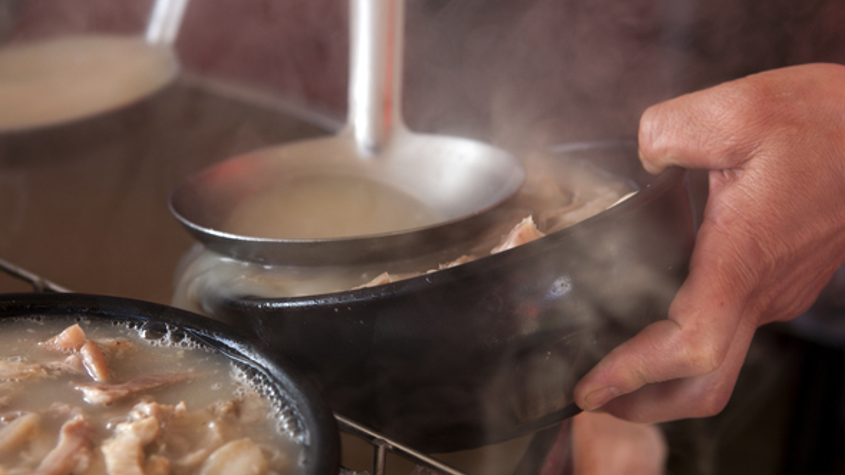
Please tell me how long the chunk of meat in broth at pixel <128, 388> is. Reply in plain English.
Around 3.6 centimeters long.

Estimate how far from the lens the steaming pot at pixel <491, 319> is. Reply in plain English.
It's roughly 34.6 centimeters from the lens.

